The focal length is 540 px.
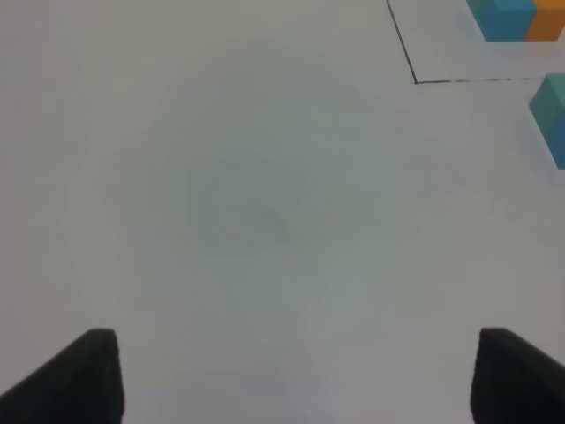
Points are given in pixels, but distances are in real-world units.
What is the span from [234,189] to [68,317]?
15.3 cm

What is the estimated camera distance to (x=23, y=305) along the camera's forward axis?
36.6 cm

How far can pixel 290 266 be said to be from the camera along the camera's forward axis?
1.277 feet

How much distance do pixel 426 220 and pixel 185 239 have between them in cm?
18.5

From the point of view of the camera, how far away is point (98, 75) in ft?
1.653

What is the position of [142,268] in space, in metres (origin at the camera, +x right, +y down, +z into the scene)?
(-0.099, 0.042, 0.386)

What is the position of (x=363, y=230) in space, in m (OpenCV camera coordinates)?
(0.063, 0.016, 0.409)

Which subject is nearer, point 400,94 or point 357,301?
point 357,301

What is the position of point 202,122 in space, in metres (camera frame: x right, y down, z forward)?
(-0.069, -0.076, 0.472)

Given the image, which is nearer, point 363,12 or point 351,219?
point 351,219

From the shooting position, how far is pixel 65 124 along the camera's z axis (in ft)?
1.532

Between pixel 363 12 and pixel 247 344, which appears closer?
pixel 247 344

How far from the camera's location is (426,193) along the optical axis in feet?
1.413

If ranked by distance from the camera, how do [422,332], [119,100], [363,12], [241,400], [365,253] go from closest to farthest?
[241,400], [422,332], [365,253], [119,100], [363,12]

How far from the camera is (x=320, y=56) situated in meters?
0.527

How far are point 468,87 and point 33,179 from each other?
38.9cm

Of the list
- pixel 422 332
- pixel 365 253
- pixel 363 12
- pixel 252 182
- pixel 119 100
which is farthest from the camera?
pixel 363 12

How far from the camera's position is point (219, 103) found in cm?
48.6

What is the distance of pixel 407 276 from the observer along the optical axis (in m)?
0.386

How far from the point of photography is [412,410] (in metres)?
0.332

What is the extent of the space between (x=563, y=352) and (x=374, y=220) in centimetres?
15.3

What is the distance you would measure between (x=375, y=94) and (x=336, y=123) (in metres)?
0.053
